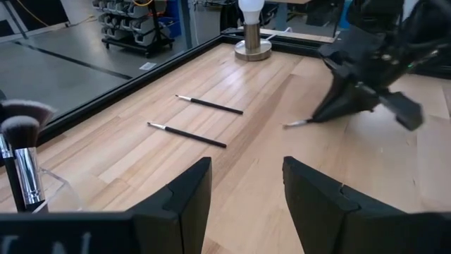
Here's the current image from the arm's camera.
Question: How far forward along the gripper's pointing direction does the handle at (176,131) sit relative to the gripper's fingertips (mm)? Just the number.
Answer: 234

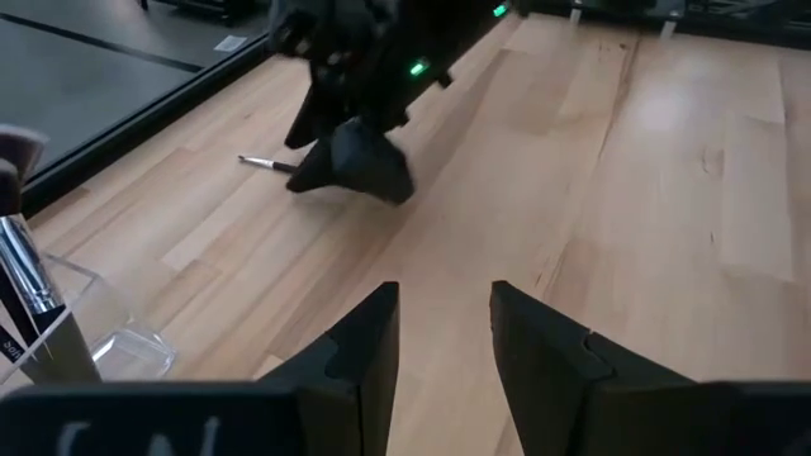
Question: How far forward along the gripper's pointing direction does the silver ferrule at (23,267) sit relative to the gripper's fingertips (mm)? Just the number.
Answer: 70

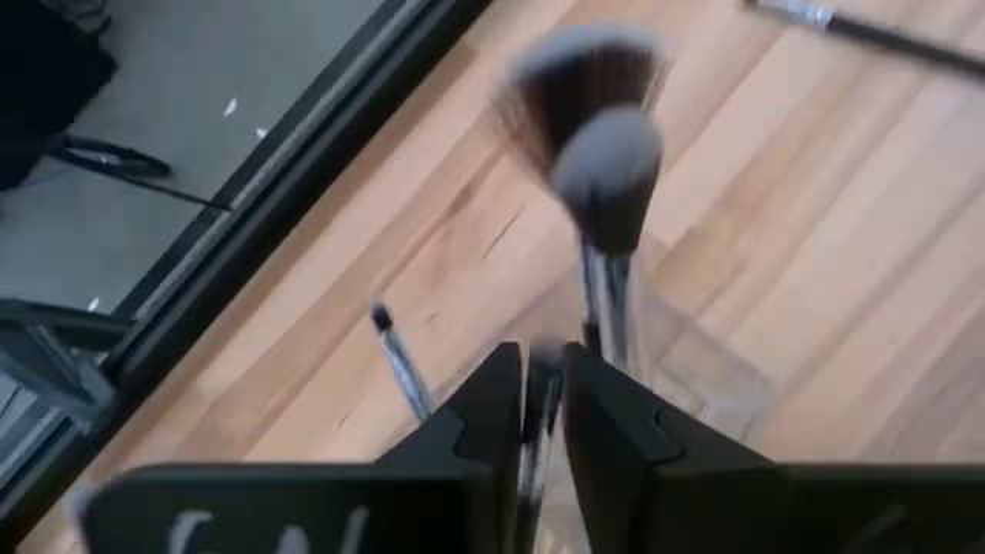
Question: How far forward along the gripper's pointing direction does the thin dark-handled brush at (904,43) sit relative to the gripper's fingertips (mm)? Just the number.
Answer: 122

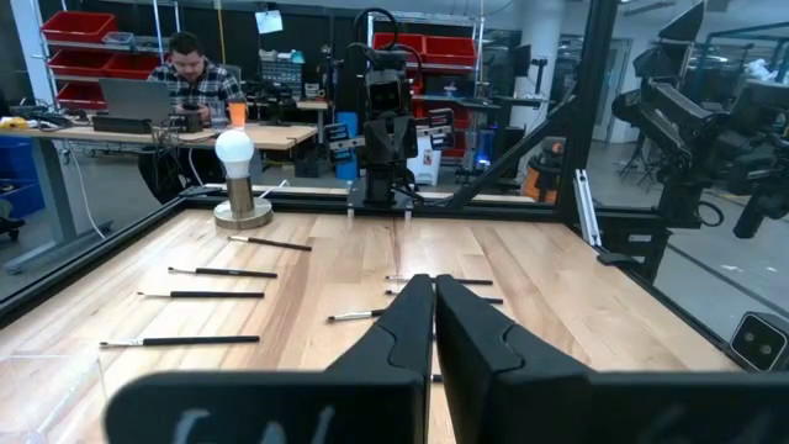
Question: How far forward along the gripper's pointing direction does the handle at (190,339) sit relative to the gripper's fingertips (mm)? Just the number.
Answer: 224

